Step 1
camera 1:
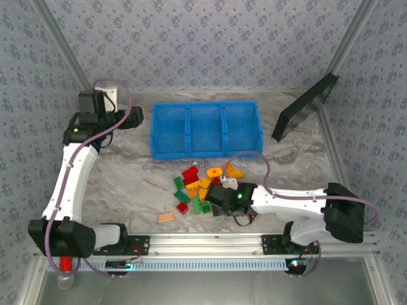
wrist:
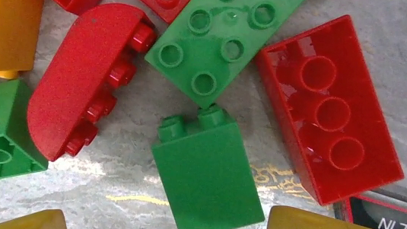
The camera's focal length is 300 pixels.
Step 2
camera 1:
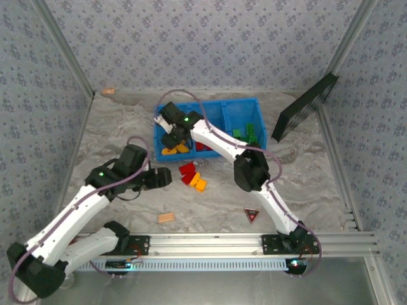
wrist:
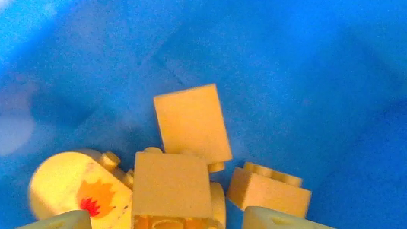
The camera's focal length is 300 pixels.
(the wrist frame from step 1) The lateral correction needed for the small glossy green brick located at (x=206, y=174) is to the right.
